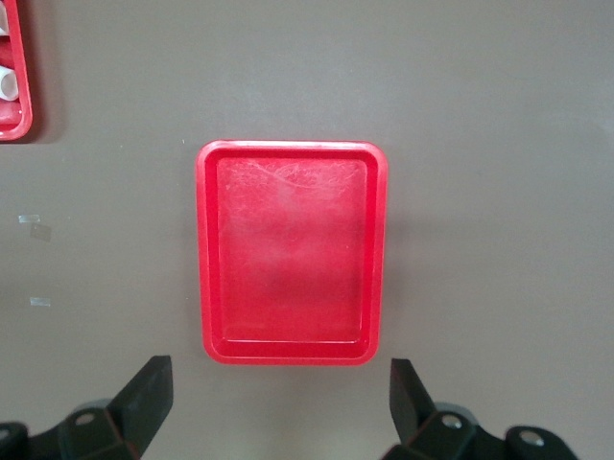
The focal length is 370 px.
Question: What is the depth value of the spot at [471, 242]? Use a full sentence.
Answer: In camera coordinates, the spot at [471, 242] has a depth of 55.8 cm.

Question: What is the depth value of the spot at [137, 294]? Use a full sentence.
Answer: In camera coordinates, the spot at [137, 294] has a depth of 57.5 cm.

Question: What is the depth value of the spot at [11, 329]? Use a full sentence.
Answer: In camera coordinates, the spot at [11, 329] has a depth of 58.5 cm.

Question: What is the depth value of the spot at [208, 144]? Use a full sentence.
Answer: In camera coordinates, the spot at [208, 144] has a depth of 50.6 cm.

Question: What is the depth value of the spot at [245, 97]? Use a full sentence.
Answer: In camera coordinates, the spot at [245, 97] has a depth of 52.0 cm.

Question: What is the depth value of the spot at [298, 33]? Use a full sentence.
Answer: In camera coordinates, the spot at [298, 33] has a depth of 50.4 cm.

